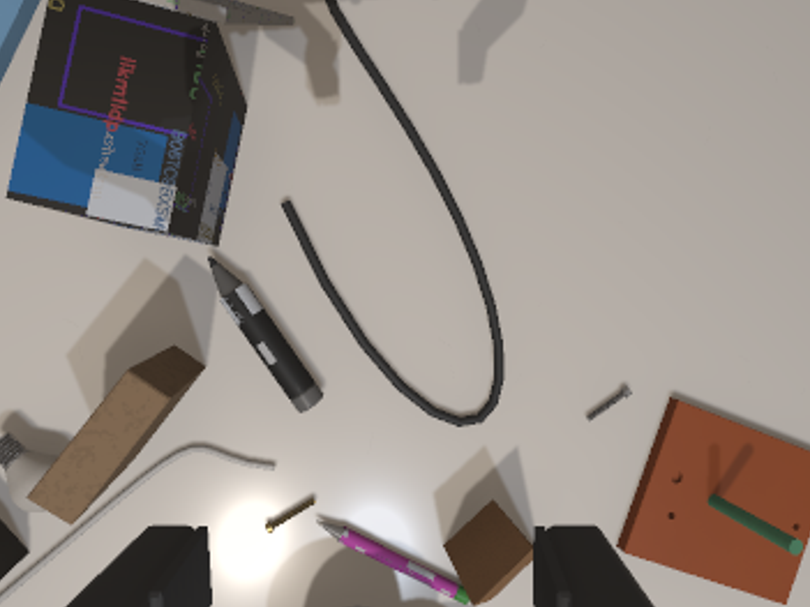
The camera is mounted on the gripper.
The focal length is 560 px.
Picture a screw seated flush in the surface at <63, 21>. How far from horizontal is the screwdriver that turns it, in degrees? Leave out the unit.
90
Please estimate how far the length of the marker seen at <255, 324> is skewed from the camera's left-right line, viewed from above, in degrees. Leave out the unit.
56
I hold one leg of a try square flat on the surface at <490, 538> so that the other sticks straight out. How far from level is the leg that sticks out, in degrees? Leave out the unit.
0
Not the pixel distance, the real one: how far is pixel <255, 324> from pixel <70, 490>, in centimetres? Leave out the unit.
11
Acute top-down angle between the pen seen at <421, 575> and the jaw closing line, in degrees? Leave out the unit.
31
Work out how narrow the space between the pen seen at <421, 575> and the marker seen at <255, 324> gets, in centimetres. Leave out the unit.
7
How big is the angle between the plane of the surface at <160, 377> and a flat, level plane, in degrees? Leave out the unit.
89
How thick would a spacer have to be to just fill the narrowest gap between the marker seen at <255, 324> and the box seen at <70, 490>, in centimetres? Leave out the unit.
3
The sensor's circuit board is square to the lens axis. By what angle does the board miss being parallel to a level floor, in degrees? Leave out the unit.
10
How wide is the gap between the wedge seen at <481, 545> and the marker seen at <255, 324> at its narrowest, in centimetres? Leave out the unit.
12
